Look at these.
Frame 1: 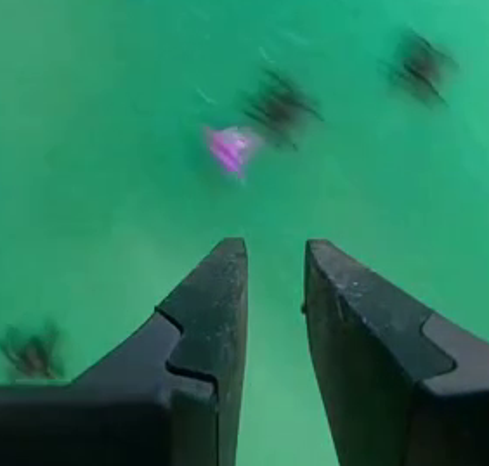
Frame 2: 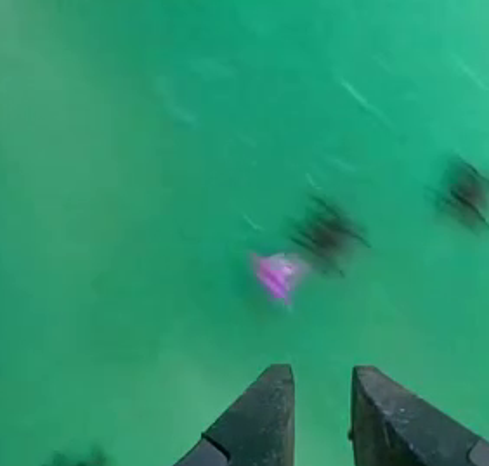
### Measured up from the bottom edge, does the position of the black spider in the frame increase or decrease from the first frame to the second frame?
decrease

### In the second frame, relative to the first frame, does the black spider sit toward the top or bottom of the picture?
bottom

